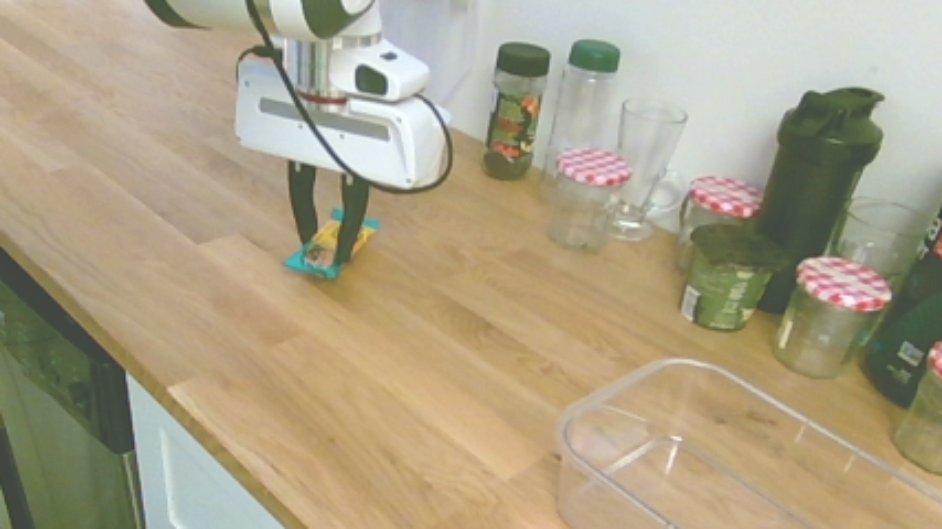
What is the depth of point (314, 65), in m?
0.741
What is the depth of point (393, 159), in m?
0.776
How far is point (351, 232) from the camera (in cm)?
85.0
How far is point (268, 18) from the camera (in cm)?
64.9
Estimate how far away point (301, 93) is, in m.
0.779
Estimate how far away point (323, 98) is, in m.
0.770
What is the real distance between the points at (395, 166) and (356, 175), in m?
0.049
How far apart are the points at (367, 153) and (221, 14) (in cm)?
17.8
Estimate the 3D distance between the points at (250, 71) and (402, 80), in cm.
16.3
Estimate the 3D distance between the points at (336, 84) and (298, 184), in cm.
12.5
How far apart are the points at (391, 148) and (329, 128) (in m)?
0.065
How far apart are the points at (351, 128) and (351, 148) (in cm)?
1.7
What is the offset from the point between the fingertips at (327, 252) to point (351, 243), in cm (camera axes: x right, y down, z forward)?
2.6, -0.6, -1.8
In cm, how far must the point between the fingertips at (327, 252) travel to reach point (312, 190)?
6.4
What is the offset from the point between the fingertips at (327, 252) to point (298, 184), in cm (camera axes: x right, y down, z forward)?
-2.4, -6.1, -3.6
